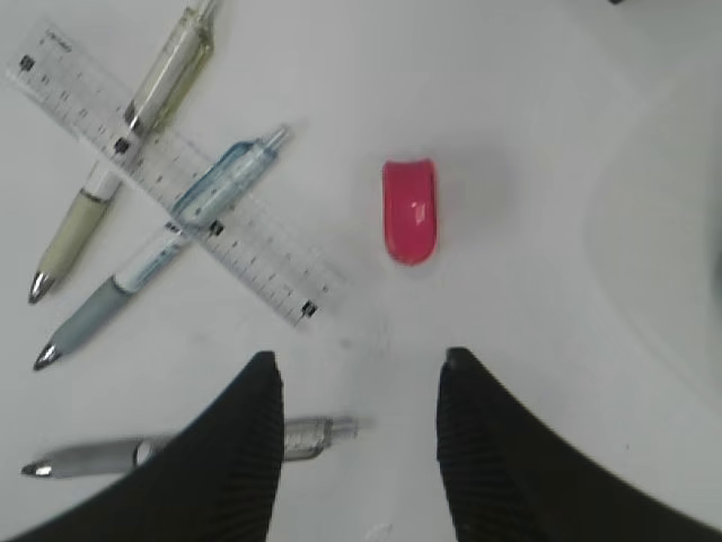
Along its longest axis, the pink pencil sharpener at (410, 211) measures 0.038 m.
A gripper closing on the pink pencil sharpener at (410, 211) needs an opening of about 0.019 m.
